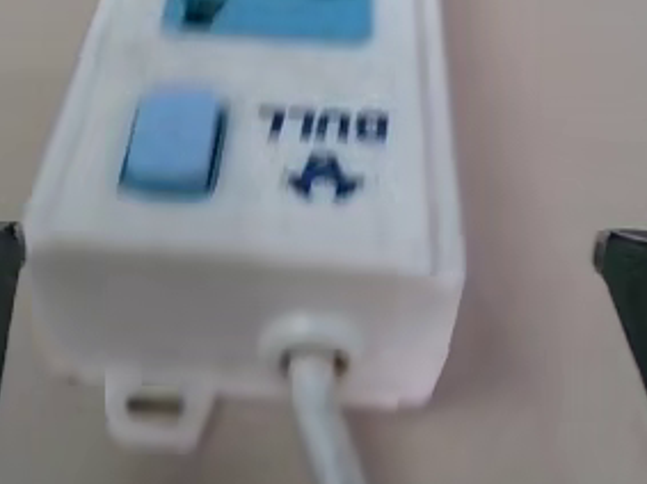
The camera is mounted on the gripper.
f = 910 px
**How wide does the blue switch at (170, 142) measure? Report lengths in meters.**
about 0.013 m

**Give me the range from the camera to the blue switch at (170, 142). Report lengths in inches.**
about 5.0 in

